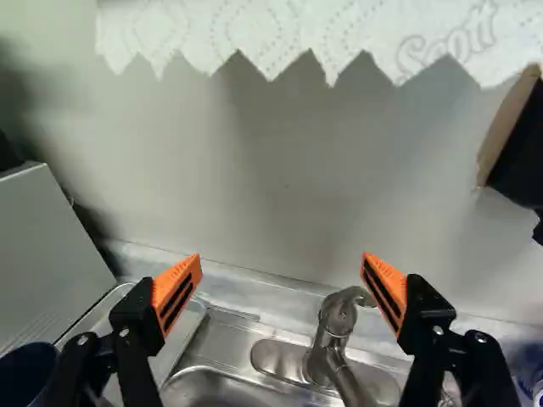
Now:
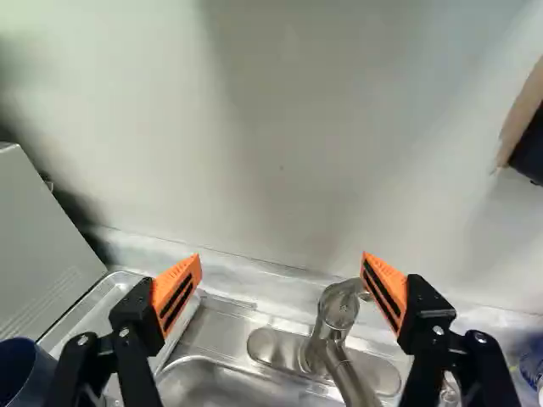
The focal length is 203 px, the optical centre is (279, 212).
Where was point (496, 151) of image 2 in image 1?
[475, 172]
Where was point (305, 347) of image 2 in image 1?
[307, 358]
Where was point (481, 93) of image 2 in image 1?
[457, 125]
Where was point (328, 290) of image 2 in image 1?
[329, 299]
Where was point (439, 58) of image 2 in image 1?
[419, 96]
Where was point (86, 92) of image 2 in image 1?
[111, 119]
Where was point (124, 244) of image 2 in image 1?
[135, 257]
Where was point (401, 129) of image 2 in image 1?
[390, 154]
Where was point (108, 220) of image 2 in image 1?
[121, 233]
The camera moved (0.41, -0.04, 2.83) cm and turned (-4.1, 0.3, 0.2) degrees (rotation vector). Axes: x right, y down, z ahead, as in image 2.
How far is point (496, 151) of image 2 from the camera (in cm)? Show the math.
Same point in image 1: (475, 172)
Lens distortion: too large to triangulate
Estimated depth ≈ 21.2 cm
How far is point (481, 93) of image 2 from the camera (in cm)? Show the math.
Same point in image 1: (457, 125)
Lens distortion: too large to triangulate
Estimated depth ≈ 18.9 cm
